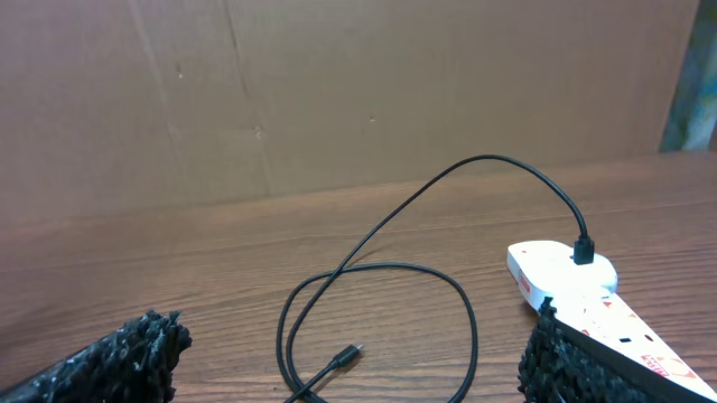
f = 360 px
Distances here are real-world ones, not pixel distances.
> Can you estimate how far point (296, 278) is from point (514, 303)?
23 cm
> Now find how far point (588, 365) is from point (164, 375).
9 cm
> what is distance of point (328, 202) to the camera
60 cm
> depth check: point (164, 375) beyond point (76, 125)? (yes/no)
no
